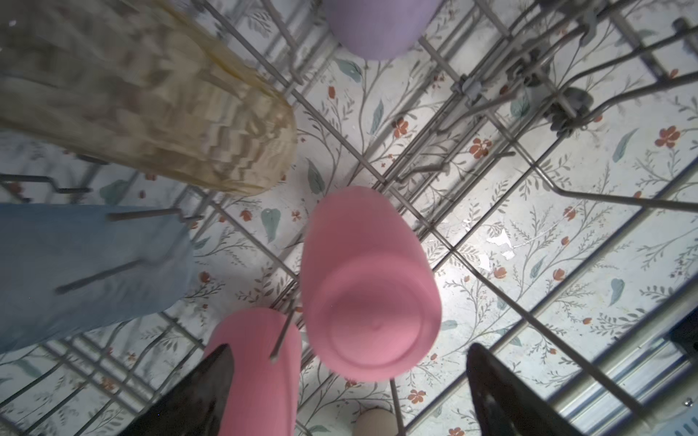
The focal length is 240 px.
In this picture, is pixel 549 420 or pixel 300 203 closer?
pixel 549 420

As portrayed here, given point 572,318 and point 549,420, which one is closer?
point 549,420

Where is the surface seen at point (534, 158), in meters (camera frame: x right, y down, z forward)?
(0.169, -0.051, 0.223)

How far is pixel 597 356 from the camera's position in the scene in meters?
0.253

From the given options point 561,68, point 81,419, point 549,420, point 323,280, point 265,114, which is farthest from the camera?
point 81,419

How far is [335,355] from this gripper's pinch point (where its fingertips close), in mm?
11

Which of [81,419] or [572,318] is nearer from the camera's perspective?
[572,318]

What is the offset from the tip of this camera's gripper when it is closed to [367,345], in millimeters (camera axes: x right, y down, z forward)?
(8, 0, 8)

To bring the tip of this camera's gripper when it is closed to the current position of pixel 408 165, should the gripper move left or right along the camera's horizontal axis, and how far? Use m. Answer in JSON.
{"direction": "right", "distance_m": 0.055}

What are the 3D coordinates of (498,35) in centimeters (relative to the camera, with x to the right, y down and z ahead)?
(12.8, -14.7, 20.9)

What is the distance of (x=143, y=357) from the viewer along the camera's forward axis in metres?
0.270

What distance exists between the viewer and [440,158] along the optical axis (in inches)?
8.95

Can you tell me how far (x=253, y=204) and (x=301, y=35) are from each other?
0.149 metres

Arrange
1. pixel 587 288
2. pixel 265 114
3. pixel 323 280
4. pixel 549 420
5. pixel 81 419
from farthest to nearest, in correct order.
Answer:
1. pixel 81 419
2. pixel 587 288
3. pixel 265 114
4. pixel 323 280
5. pixel 549 420

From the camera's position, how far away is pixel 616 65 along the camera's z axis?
0.688 ft

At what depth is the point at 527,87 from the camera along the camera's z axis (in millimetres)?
214

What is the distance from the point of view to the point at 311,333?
0.101m

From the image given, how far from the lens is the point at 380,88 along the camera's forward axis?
219 millimetres

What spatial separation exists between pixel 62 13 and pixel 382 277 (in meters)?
0.122

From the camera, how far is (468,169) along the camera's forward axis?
8.97 inches

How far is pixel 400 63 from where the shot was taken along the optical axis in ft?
0.705

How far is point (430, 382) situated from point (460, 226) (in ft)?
0.532

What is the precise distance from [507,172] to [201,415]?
0.263 meters

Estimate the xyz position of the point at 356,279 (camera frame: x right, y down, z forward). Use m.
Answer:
(0.003, 0.023, 0.097)

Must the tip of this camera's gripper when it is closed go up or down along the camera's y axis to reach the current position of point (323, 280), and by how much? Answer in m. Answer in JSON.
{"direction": "up", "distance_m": 0.026}

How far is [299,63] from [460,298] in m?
0.261

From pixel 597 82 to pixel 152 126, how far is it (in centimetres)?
32.4
